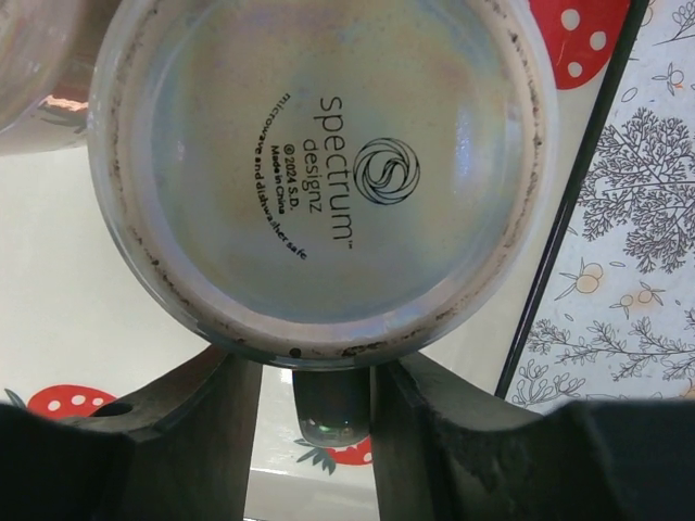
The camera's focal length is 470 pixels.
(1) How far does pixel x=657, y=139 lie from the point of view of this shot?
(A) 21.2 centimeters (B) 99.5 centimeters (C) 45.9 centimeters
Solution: (A)
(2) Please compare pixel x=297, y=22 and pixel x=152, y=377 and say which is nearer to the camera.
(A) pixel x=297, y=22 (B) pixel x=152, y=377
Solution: (A)
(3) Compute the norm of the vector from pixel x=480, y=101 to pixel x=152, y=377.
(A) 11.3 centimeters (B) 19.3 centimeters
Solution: (B)
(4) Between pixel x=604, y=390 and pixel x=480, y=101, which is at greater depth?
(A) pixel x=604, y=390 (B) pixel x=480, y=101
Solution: (A)
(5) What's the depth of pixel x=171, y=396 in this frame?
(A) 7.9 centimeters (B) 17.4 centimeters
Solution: (A)
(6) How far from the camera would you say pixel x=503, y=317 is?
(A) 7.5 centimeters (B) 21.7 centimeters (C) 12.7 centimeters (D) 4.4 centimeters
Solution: (B)
